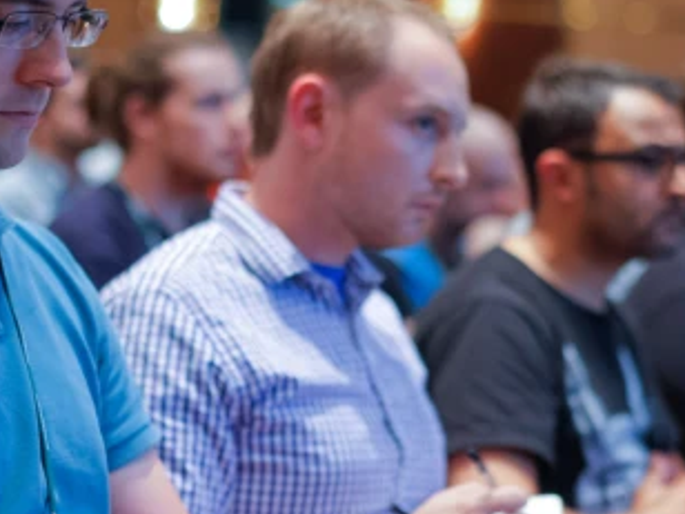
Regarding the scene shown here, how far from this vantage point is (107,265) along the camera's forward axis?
3.57 metres

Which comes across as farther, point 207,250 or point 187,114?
point 187,114

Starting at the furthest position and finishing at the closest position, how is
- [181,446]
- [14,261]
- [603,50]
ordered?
[603,50] → [181,446] → [14,261]

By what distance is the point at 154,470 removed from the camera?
1657 millimetres

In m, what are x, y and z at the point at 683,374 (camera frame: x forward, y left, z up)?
(2.88, -0.63, -0.22)

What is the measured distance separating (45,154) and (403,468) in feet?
12.6

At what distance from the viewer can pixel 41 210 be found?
16.6 ft

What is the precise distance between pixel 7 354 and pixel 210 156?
2788 millimetres

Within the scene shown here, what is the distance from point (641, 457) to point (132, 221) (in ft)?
5.57

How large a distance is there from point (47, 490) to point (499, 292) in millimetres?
1210

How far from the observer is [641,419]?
8.57 ft

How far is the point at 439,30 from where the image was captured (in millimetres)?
2394

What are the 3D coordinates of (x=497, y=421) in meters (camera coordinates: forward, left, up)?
(2.37, -0.23, -0.25)

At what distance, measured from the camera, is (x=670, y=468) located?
2.61 meters

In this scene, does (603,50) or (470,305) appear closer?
(470,305)

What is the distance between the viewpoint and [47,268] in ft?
5.33

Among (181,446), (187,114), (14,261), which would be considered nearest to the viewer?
(14,261)

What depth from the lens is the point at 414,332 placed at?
266cm

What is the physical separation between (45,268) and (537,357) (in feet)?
3.42

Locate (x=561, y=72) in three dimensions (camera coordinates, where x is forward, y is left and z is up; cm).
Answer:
(300, -41, 35)

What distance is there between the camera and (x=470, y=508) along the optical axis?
1.87 metres

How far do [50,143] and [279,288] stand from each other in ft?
12.5

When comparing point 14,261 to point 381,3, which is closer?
point 14,261
